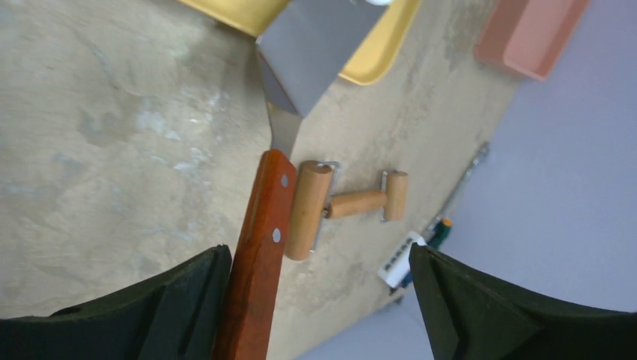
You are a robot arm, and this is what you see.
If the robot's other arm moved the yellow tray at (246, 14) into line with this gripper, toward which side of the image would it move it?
right
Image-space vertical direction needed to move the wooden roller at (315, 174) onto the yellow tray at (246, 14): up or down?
up
